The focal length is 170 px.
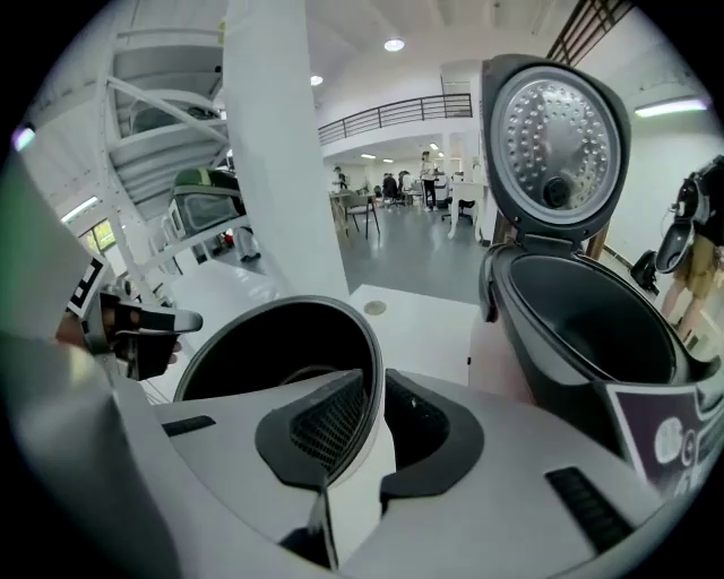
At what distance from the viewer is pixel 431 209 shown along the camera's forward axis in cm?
396.6

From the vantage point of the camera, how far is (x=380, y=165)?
4942 mm

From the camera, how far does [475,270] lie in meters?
1.58

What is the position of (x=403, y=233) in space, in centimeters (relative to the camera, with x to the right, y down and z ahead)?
(53.8, -91.6, 273.8)

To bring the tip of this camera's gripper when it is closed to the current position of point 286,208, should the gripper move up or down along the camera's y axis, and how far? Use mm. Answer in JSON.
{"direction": "up", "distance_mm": 308}

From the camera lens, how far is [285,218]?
489mm

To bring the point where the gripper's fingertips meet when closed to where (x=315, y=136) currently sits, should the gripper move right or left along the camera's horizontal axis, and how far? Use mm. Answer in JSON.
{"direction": "left", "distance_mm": 197}

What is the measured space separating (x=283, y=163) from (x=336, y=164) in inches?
259.21

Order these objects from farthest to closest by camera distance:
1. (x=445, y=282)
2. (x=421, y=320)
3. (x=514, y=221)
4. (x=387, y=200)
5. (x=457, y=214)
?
(x=387, y=200), (x=457, y=214), (x=445, y=282), (x=421, y=320), (x=514, y=221)

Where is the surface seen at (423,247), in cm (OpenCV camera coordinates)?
(71.0, -55.9, 221.0)

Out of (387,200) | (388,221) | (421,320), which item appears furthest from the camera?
(387,200)

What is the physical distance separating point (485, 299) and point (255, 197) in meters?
0.67

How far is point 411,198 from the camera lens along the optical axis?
180.03 inches

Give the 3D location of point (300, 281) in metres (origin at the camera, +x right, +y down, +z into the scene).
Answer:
(-0.256, -0.027, 0.592)

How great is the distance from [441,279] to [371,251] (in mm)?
1083

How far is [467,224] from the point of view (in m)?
2.73

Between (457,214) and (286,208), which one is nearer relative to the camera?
(286,208)

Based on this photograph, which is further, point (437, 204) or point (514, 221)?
point (437, 204)

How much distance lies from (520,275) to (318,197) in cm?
65.2

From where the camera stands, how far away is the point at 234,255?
292.4 centimetres

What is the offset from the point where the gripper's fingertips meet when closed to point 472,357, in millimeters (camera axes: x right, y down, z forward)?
(134, 35, 81)

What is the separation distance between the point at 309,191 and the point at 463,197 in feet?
7.08

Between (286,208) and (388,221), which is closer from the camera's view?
(286,208)

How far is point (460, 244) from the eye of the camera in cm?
211.1

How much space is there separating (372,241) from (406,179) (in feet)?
11.22

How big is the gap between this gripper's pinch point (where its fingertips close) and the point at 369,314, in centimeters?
30.5

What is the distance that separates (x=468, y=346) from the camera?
294mm
